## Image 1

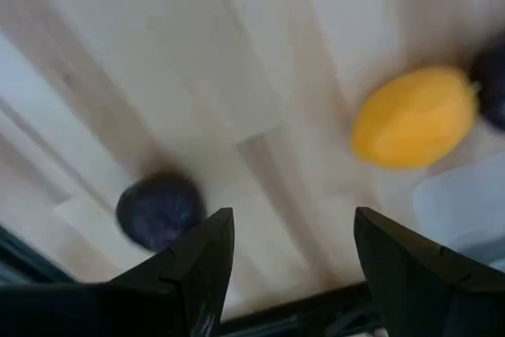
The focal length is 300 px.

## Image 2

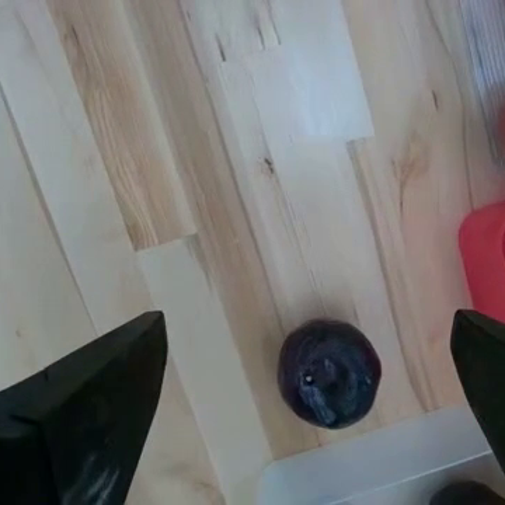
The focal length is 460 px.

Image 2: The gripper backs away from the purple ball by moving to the left.
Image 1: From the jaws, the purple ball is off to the left as seen in the photo.
